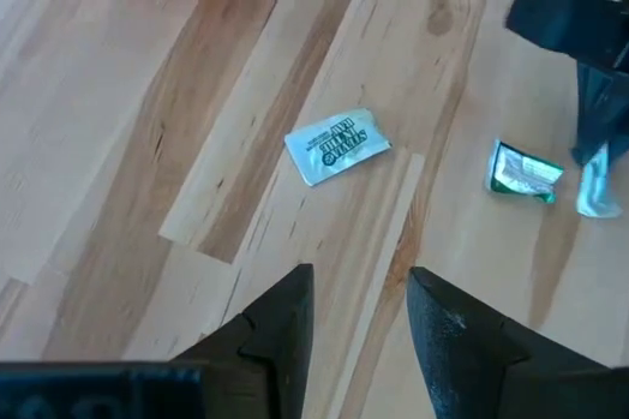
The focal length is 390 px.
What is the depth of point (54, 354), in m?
0.191
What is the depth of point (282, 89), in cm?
24.6
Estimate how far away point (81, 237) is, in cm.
20.4
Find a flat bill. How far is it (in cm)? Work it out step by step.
Location: (336, 145)
Opposite edges: (294, 163), (375, 123)
Size in the image = √((375 − 294)² + (163 − 123)²) = 90 px
Physical size ≈ 6.0 cm
Distance from the camera = focal length × physical size ÷ size in the image = 390 × 6.0 ÷ 90 = 26.0 cm
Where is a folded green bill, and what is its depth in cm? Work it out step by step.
Location: (525, 174)
Opposite edges: (488, 163), (555, 183)
Size in the image = √((555 − 488)² + (183 − 163)²) = 70 px
Physical size ≈ 5.0 cm
Distance from the camera = focal length × physical size ÷ size in the image = 390 × 5.0 ÷ 70 = 27.9 cm
